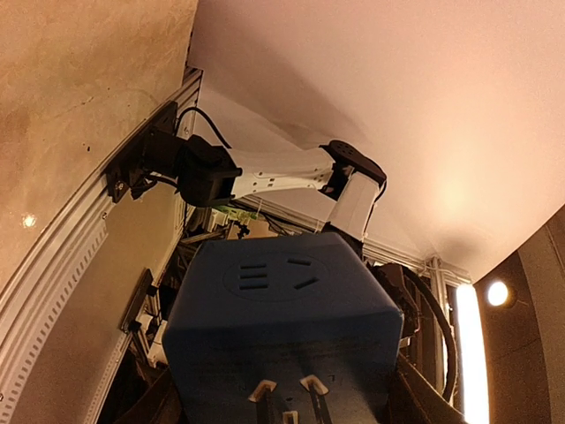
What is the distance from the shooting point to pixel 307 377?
0.233ft

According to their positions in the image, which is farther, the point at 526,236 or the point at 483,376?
the point at 526,236

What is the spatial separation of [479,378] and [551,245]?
196.3 cm

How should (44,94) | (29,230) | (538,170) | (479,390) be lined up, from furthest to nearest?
(538,170) → (479,390) → (29,230) → (44,94)

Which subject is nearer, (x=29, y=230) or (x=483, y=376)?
(x=29, y=230)

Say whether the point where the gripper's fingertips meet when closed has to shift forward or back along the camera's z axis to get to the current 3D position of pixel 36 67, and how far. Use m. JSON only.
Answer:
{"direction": "forward", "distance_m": 0.073}

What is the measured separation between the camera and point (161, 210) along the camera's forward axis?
677 mm

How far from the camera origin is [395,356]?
7.3cm

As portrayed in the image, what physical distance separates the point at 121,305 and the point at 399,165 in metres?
0.671

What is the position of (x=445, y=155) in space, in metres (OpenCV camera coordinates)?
(0.343, -0.122, 0.594)

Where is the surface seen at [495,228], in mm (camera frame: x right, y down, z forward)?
(570, 42, 704)

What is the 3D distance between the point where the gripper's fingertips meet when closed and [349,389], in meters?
0.027

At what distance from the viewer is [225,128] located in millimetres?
658

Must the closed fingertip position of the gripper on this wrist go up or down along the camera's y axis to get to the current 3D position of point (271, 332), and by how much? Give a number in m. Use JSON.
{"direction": "up", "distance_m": 0.023}

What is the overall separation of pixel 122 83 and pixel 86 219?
174 mm

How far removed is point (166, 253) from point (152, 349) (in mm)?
345

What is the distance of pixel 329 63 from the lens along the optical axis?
1.682 feet

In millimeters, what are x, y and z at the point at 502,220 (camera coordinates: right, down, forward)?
(577, 21, 681)

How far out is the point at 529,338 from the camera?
6.865ft

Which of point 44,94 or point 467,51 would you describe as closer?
point 44,94

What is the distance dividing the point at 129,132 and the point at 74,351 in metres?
0.356

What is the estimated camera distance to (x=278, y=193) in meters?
0.772

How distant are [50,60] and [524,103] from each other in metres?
0.730

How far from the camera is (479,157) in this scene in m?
0.576

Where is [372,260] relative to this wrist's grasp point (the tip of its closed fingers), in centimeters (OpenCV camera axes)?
(24.9, 8.2, 74.8)

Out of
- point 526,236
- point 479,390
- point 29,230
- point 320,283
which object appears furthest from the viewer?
point 526,236

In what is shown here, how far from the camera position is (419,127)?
565mm
